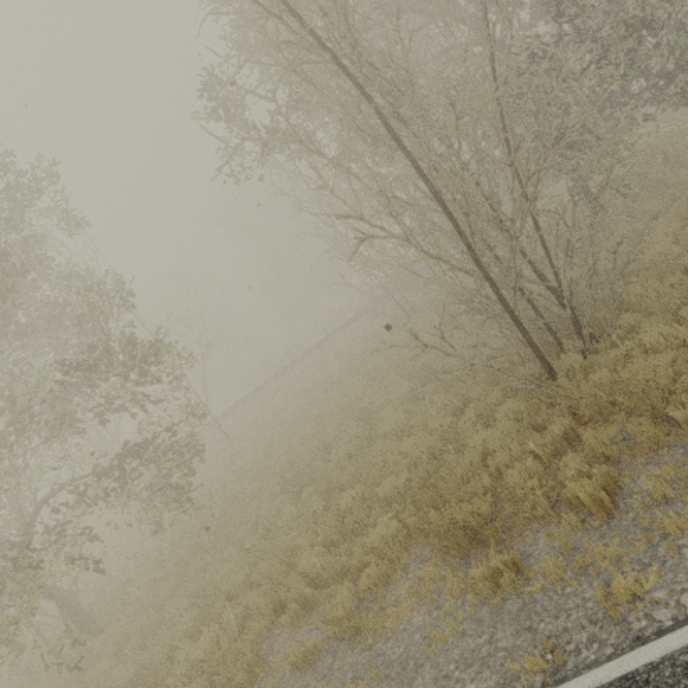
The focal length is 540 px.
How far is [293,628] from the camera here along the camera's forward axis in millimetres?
8554

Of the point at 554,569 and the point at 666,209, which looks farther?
the point at 666,209

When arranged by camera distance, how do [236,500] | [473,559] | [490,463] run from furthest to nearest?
1. [236,500]
2. [490,463]
3. [473,559]

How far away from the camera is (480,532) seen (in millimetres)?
7061

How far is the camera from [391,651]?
6.65m

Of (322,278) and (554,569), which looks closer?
(554,569)

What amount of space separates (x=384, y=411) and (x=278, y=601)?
593 cm

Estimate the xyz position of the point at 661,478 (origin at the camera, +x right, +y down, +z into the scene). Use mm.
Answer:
(3410, 1427, 6059)

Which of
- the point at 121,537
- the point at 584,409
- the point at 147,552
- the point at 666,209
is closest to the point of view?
the point at 584,409

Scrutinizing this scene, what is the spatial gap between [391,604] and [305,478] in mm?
6201

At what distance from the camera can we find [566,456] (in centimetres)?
724

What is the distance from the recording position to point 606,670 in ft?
14.9

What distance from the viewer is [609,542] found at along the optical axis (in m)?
5.76

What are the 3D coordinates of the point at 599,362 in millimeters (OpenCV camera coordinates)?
(4084, 269, 8855)

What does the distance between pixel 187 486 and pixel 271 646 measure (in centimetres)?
636

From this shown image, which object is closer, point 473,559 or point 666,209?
point 473,559

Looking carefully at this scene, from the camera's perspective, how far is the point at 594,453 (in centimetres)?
703

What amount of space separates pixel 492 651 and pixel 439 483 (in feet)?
7.59

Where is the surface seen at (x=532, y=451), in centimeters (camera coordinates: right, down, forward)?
(276, 156, 819)

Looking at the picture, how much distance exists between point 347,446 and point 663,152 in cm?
1357

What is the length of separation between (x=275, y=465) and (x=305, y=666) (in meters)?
9.16
